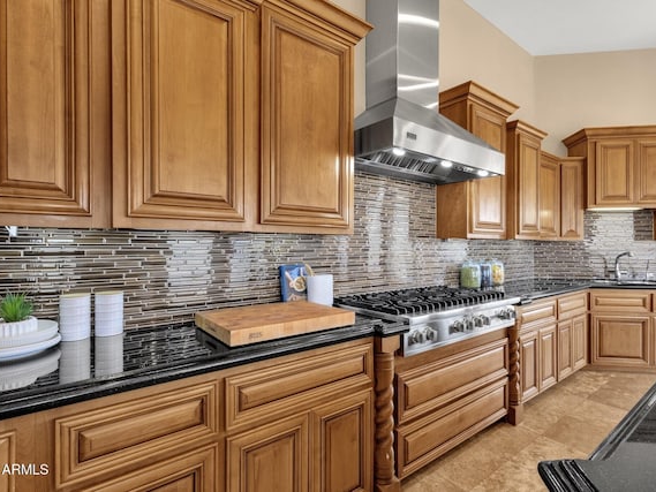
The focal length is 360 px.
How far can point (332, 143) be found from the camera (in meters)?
1.90

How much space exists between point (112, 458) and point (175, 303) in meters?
0.79

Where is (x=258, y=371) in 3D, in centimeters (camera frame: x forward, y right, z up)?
(132, -25, -46)

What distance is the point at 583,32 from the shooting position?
12.6 ft

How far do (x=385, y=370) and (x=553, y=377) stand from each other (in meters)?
2.23

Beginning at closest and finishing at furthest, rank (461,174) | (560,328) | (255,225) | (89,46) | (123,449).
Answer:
(123,449) < (89,46) < (255,225) < (461,174) < (560,328)

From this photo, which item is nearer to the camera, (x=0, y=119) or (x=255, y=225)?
(x=0, y=119)

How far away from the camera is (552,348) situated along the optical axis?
306 cm

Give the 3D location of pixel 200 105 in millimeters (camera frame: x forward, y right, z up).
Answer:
(1469, -518, 571)

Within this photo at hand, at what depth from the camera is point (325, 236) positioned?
7.64 feet

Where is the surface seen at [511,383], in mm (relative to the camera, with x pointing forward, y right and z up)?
(2558, 1318, -984)

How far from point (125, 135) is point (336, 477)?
1.62 meters

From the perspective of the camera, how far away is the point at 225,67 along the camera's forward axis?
60.5 inches

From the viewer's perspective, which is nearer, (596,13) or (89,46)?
(89,46)

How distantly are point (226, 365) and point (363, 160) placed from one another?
1508 millimetres

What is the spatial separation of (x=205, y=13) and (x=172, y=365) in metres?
1.38

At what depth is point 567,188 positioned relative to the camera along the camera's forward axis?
393cm

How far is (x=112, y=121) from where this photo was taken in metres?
1.29

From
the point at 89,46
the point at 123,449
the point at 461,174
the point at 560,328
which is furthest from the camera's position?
the point at 560,328

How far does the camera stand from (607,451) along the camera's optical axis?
1.94ft

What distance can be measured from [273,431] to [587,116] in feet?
16.4

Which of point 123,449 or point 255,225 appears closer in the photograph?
point 123,449

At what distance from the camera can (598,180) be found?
3.86 m
